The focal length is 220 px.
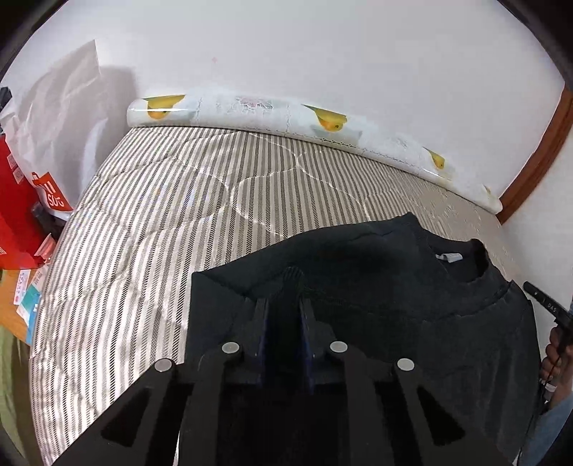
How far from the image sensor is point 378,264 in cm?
17.1

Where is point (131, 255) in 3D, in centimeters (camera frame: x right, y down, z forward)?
(-12.2, 0.6, 14.7)

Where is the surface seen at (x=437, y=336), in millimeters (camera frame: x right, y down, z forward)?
(136, 79, 149)

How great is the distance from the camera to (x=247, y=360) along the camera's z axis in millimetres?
74

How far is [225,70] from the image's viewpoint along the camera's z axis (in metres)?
0.228

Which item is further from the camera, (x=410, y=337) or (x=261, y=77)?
(x=261, y=77)

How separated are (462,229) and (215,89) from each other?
45.0 centimetres

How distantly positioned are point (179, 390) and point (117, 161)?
0.261 metres

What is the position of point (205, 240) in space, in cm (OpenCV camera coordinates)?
(-6.3, -0.5, 17.1)

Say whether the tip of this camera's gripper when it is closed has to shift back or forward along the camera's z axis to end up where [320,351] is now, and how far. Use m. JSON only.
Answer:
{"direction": "back", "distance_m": 0.052}

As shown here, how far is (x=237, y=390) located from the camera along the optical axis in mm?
64

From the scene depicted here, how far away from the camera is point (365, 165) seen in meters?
0.298

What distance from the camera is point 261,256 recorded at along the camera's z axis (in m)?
0.159

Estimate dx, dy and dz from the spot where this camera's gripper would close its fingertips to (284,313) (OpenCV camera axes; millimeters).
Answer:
(1, 6, 1)

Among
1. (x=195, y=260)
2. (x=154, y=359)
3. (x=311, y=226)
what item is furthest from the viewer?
(x=311, y=226)

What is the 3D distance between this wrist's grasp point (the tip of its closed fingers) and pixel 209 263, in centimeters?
6.8

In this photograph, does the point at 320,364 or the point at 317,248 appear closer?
the point at 320,364

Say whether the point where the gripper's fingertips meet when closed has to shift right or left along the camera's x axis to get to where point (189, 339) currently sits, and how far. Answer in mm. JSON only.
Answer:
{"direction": "left", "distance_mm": 55}

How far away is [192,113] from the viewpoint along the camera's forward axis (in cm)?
23.7

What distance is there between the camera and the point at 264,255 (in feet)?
0.523

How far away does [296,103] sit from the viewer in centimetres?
27.2

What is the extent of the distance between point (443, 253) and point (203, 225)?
25.8 centimetres

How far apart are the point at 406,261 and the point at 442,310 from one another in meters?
0.064

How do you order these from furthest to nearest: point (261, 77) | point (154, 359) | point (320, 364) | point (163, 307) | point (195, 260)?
point (261, 77)
point (195, 260)
point (163, 307)
point (154, 359)
point (320, 364)

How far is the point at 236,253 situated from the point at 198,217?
0.162 feet

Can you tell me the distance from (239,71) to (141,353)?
13.35 inches

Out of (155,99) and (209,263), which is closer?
(209,263)
